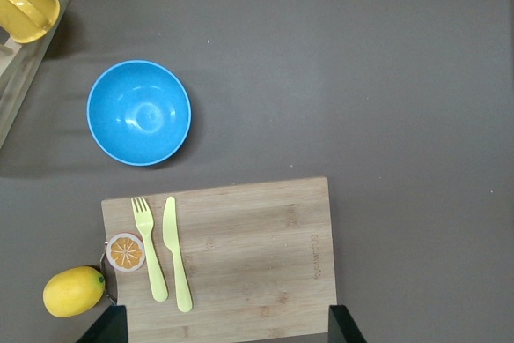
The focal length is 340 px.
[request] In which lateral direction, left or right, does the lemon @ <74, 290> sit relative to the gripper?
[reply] left
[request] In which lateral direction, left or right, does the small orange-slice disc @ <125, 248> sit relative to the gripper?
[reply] left
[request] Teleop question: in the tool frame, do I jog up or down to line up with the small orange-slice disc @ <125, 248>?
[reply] down
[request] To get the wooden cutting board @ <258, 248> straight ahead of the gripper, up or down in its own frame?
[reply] down
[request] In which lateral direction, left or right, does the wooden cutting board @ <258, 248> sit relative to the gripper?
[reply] right
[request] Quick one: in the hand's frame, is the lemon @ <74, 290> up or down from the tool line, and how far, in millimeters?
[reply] 109mm down
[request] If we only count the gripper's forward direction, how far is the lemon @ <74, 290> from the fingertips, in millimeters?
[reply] 288mm
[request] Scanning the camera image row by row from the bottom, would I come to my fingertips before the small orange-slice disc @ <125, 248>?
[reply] yes
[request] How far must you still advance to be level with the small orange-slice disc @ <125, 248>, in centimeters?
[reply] 32.6cm
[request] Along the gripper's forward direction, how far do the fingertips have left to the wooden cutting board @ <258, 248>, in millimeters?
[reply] 333mm
